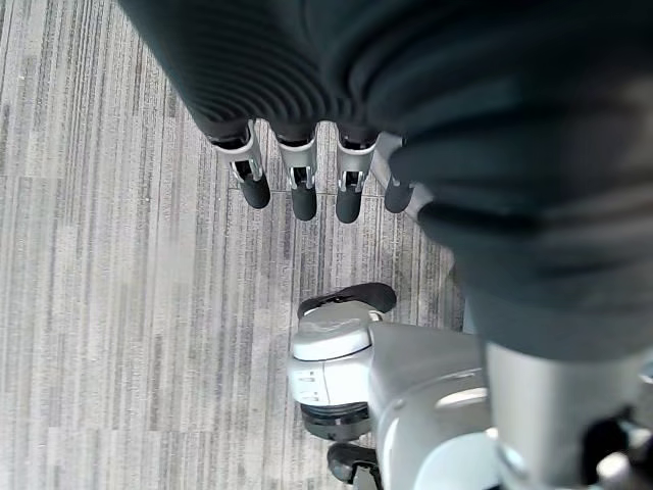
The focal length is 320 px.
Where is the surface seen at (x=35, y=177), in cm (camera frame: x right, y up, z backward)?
(-51.9, 14.9, -55.4)

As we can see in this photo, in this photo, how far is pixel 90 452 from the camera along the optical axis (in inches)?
21.96

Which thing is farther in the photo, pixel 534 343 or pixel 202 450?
pixel 202 450

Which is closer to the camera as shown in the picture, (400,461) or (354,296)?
(400,461)

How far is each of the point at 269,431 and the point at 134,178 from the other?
50.5cm

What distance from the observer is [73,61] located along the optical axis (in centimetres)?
56.4

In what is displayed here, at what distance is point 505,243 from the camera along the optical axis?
0.223 ft

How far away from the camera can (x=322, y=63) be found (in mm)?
65

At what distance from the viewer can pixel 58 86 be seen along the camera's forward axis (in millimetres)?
561

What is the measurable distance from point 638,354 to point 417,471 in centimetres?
10.6

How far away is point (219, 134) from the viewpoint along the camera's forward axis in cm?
11.1

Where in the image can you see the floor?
(122, 305)

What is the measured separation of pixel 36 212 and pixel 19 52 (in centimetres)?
29.2

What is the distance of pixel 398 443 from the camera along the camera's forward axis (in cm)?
16.6

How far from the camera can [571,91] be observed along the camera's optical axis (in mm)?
47

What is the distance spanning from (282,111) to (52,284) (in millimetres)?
667

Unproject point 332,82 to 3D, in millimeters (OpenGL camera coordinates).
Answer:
(0, 40, -70)
